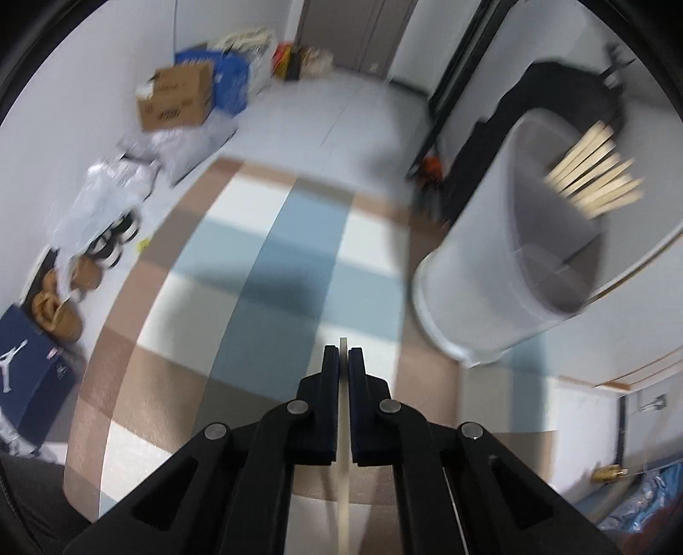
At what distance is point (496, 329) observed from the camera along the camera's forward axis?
0.18m

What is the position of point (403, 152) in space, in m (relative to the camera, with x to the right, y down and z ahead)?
(0.310, -0.693, 1.155)

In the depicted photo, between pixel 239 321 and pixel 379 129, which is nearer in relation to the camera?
pixel 239 321

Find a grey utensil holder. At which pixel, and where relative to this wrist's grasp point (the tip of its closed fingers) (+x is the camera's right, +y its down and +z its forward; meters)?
(512,265), offset (0.106, -0.051, 0.006)

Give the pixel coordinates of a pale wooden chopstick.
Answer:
(343, 491)

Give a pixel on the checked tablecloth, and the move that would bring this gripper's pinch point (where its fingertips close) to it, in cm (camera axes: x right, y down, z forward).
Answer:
[264, 273], offset (-6.4, -4.9, 8.3)

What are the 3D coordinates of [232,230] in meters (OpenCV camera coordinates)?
(-0.100, -0.057, 0.225)

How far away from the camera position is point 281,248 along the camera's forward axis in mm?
229

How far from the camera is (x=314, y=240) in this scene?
24.3cm

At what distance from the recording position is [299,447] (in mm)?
65

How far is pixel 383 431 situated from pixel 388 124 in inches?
63.11

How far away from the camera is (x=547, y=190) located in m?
0.14

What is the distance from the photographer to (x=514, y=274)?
13.8 cm

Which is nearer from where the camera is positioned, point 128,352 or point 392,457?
point 392,457

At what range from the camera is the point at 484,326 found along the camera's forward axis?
189mm

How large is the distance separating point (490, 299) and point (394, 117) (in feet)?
5.43

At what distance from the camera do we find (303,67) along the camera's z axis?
1.29 metres

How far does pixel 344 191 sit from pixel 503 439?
0.31 metres

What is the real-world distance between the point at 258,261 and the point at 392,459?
191 mm

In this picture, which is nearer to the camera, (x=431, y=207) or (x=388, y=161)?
(x=431, y=207)
